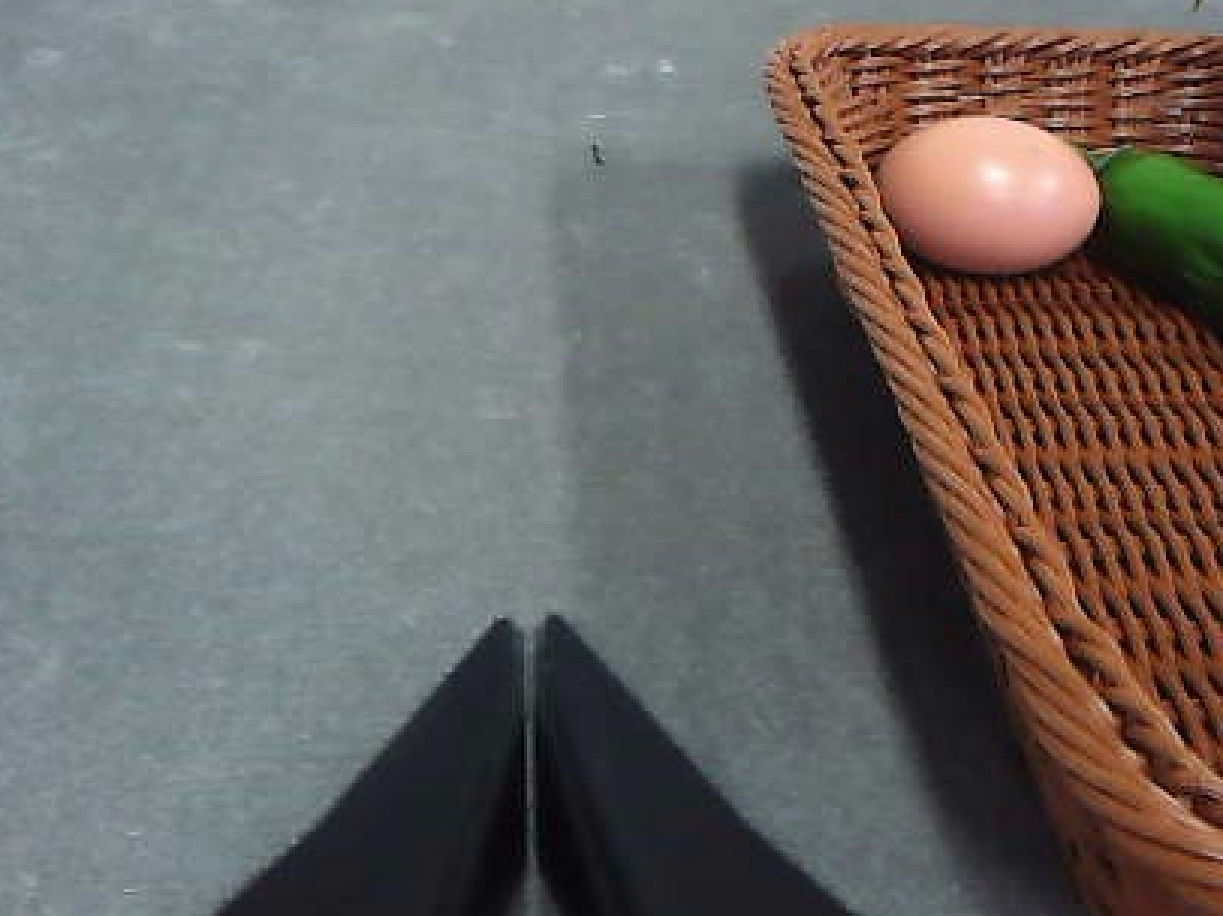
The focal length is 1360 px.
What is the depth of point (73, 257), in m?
0.430
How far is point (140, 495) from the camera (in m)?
0.337
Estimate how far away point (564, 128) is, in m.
0.519
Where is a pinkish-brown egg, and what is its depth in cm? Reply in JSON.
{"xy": [986, 191], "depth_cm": 39.2}
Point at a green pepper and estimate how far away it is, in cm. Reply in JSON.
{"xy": [1182, 227], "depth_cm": 38.5}
